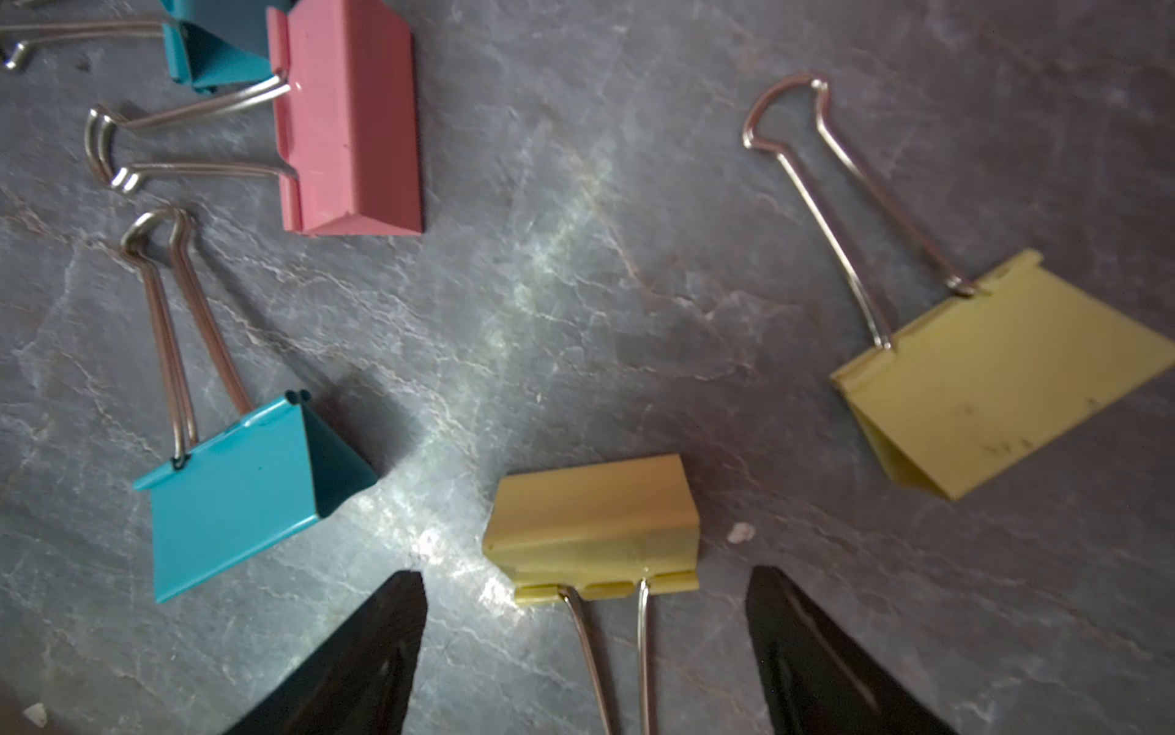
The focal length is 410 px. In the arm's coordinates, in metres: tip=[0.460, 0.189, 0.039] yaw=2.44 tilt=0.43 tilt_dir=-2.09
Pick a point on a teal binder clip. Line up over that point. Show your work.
Teal binder clip: at (242, 488)
Where the gripper would land: (585, 577)
Offset right in the picture ≈ -0.089 m
Offset up in the picture ≈ 0.019 m
Picture right, in the arm's axes = (cos(yaw), sin(yaw)) = (cos(2.44), sin(2.44)) = (-0.764, 0.645)
Picture up, in the arm's axes = (-sin(yaw), cos(yaw)) = (-0.645, -0.764)
Move = offset right × picture right + offset up × picture up = -0.089 × (-0.764, 0.645) + 0.019 × (-0.645, -0.764) = (0.056, -0.072) m
Goal = tip + move = (0.460, 0.189) + (0.056, -0.072) = (0.516, 0.117) m
Distance to move = √(0.056² + (-0.072)²) = 0.091 m
Lined up before the move (within 0.02 m)? 0.091 ≥ 0.02, so no
